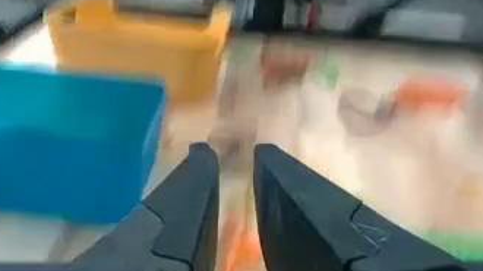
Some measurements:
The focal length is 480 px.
The remaining forward travel before the fingers are even with the yellow basket near [111, 41] is 392 millimetres.
Relative to the jaws, the side-to-side position of the blue basket near [53, 158] is 104 millimetres to the left.
To grasp the yellow basket near [111, 41], the jaws have to slide left.
